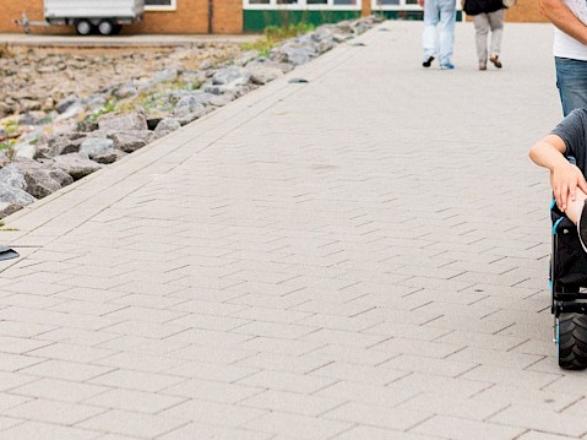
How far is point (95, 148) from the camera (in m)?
11.461
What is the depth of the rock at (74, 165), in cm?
1021.1
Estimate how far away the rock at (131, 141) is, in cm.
1178.1
